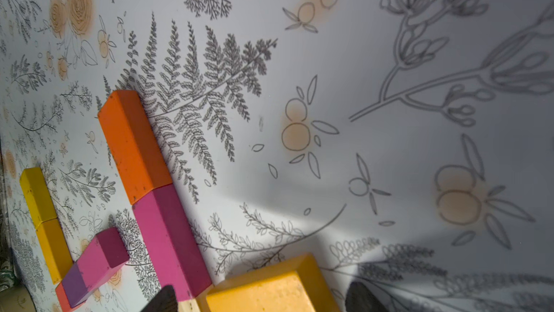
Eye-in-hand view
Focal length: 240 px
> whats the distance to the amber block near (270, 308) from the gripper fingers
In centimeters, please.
1
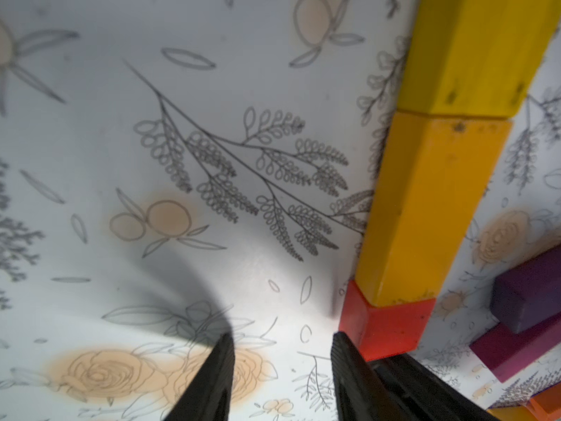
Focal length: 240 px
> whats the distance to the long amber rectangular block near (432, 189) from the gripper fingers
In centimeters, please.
8
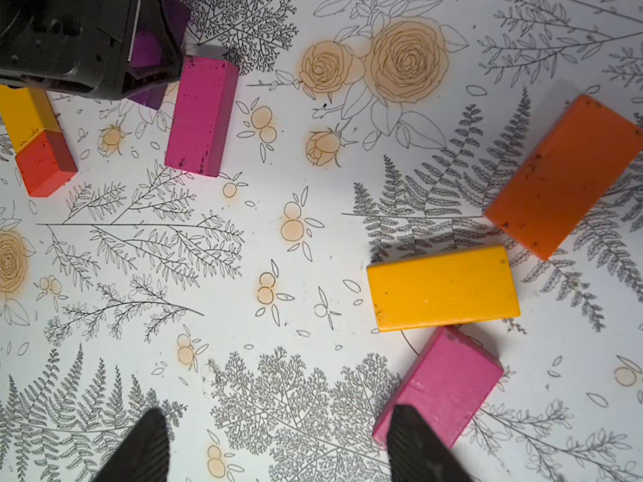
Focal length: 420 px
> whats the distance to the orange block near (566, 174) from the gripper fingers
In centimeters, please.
15
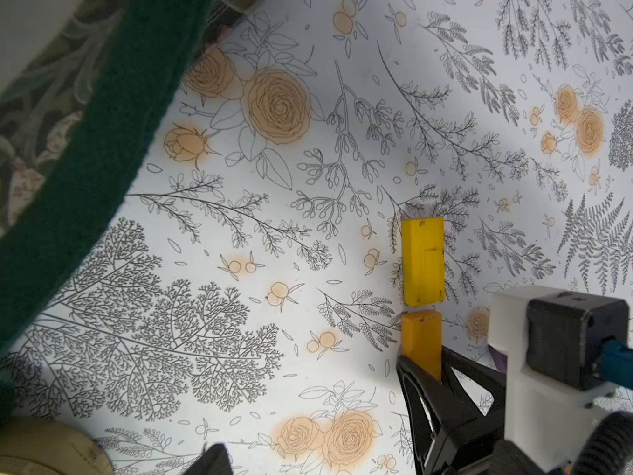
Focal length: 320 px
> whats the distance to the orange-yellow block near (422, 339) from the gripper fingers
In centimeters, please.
15
